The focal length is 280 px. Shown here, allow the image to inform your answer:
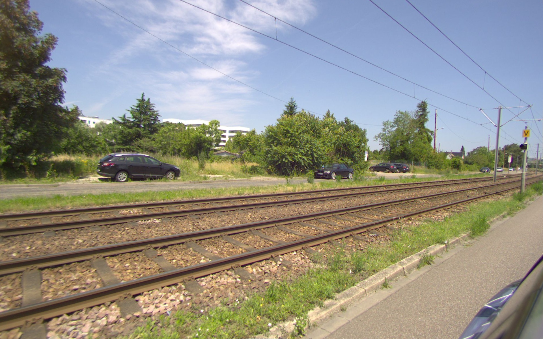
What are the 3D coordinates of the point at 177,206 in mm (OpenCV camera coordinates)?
(-2726, 1160, 8441)

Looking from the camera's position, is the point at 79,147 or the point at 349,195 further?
the point at 79,147

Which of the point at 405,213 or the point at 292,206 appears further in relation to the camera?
the point at 292,206

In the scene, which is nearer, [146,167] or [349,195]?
[349,195]

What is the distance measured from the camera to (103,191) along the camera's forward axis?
34.9 feet

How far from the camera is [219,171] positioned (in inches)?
869

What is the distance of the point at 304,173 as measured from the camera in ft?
79.5

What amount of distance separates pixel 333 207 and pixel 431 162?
48.0 metres

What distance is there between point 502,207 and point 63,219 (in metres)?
12.7

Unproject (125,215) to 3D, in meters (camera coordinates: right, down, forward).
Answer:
(-3.14, 1.05, 6.20)

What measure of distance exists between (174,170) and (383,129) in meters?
68.7

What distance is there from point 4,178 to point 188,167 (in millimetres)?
10218

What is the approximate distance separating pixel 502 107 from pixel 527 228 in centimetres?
2755

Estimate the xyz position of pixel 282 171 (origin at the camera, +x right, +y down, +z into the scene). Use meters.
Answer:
(1.25, 0.41, 23.10)

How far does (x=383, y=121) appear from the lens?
247 feet

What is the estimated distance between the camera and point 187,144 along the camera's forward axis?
201ft

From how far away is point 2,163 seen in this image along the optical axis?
42.9ft

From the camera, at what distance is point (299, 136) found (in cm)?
2421

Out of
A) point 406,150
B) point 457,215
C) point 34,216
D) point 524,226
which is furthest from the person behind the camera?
point 406,150

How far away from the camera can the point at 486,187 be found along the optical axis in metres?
19.2

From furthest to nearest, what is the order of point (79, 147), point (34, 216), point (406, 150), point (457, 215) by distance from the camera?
point (406, 150) → point (79, 147) → point (457, 215) → point (34, 216)

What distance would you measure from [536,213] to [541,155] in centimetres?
8121

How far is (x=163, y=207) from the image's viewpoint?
8.13 meters
